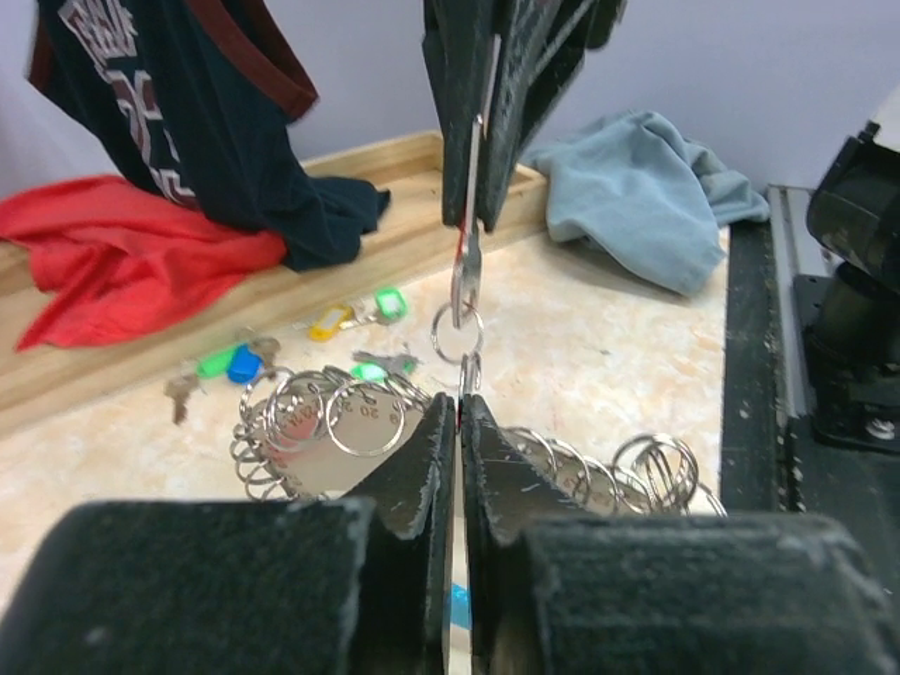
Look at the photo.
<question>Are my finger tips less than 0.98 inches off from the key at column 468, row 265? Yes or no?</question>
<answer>no</answer>
